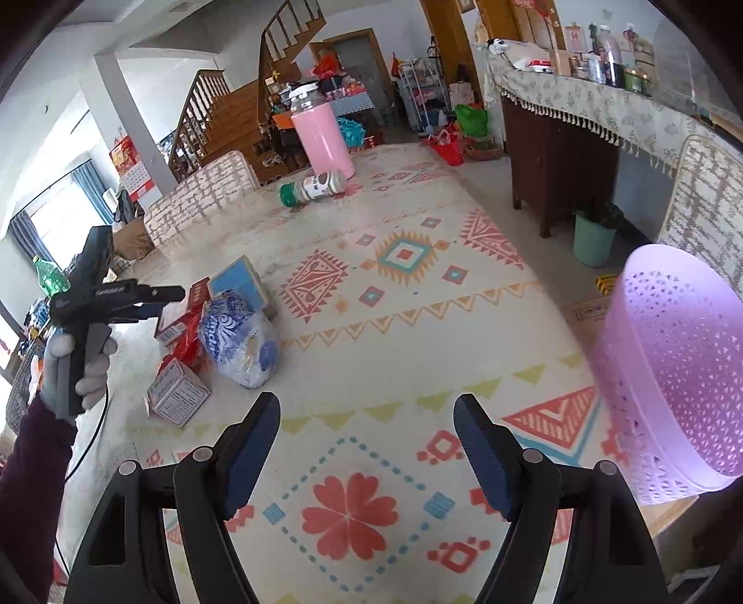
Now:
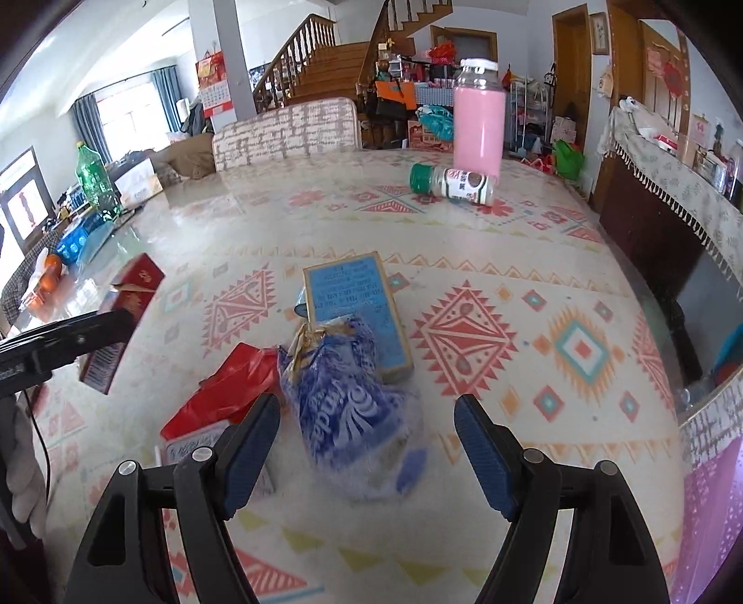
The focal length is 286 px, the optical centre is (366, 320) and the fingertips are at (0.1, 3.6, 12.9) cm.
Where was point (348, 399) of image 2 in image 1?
[219, 322]
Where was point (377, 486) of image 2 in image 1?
[249, 367]
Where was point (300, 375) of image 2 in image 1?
[202, 325]
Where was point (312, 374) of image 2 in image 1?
[203, 319]
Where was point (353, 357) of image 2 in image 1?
[227, 307]
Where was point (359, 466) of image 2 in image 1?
[235, 357]
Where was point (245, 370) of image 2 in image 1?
[183, 346]
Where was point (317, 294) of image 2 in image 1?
[216, 291]
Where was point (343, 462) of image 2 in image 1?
[226, 357]
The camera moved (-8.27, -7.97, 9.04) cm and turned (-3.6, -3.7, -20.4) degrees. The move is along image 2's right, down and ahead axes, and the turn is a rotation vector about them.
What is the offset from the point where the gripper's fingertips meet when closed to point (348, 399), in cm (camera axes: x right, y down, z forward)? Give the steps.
In image 1: (219, 322)
Lens distortion: too large to triangulate
Depth by eye ≈ 11.2 cm
Right of the camera = (x - centre x) × depth / focal length = (348 - 366) × 11.2 / 286 = -0.7 cm
Down from the camera = (y - centre y) × depth / focal length = (399 - 320) × 11.2 / 286 = 3.1 cm
From the fingertips = (right, down, depth) - fingertips = (-0.7, 3.1, 11.2) - (0.1, 3.6, 12.9) = (-0.8, -0.5, -1.7) cm
Would closing now pinch that exact spot? yes
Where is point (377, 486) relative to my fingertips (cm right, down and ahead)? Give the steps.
In image 1: (249, 367)
Lens distortion: too large to triangulate
Depth by eye ≈ 11.1 cm
Right of the camera ≈ 0.5 cm
Down from the camera ≈ 7.3 cm
From the fingertips = (right, down, depth) - fingertips = (0.5, 7.3, 11.1) - (0.1, 3.6, 12.9) = (0.4, 3.7, -1.8) cm
Would closing now pinch that exact spot? no
